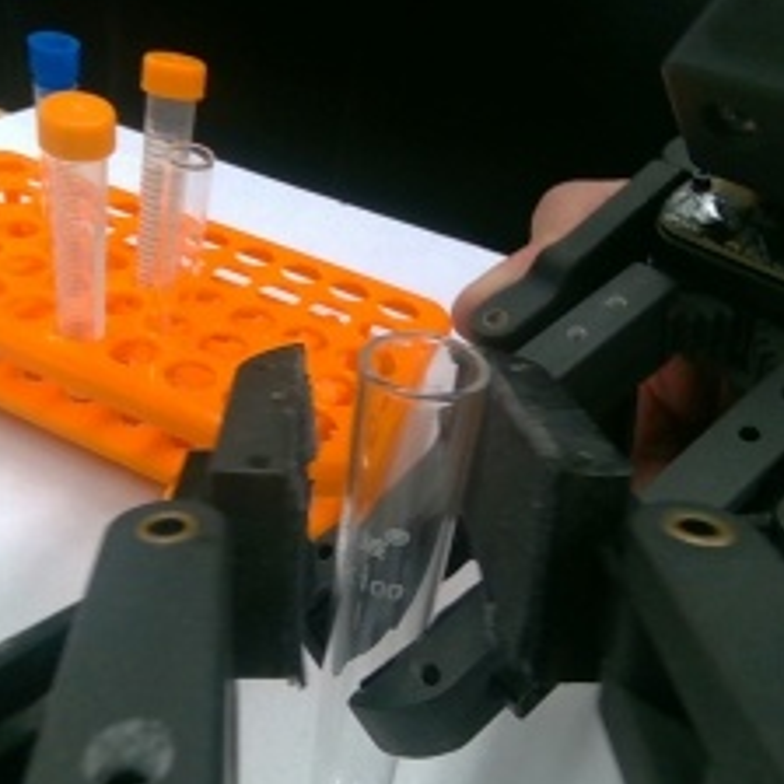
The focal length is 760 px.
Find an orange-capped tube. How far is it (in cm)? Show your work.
Pixel: (78, 117)
Opposite edges: (47, 215), (106, 215)
Apparent size = 106 − 47 = 59 px
True size ≈ 1.7 cm
Distance = focal length × true size ÷ apparent size = 760 × 1.7 ÷ 59 = 21.9 cm
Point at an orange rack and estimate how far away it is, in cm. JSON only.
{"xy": [124, 390], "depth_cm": 25.0}
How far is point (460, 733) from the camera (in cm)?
10.8
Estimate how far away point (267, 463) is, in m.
0.078
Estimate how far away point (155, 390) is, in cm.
24.9
